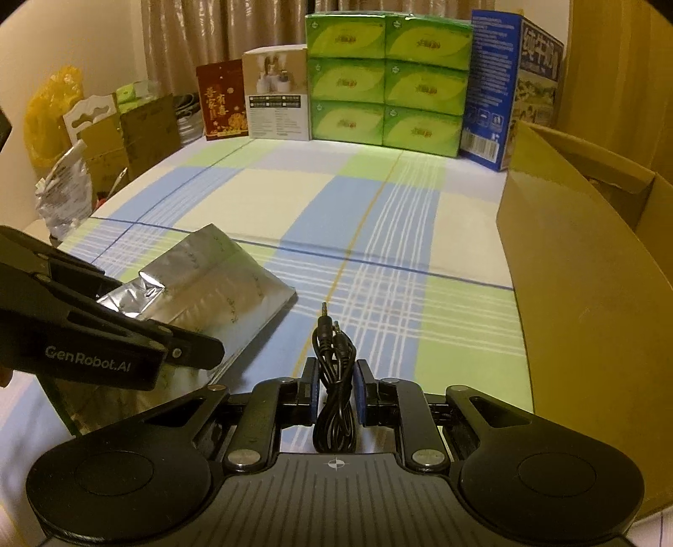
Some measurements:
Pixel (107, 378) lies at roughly 78 millimetres from the camera.
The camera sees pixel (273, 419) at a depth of 72 millimetres.
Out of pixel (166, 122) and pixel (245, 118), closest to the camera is pixel (245, 118).
